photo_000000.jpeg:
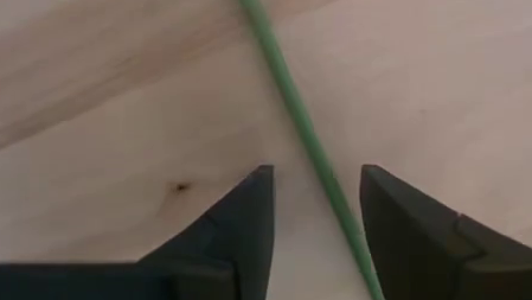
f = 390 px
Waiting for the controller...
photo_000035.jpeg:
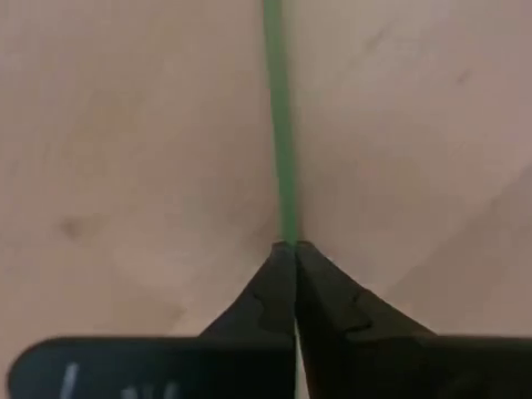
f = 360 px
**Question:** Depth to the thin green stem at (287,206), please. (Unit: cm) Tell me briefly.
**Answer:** Depth: 10.3 cm.

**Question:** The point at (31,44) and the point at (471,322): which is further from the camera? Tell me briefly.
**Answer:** The point at (471,322), it's more distant.

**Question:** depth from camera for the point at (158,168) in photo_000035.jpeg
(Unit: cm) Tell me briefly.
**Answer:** Somewhere near 9.8 cm.

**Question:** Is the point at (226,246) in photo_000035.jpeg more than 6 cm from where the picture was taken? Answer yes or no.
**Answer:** yes

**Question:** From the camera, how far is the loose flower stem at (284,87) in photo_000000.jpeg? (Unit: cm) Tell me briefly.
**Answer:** 10.6 cm from the camera.

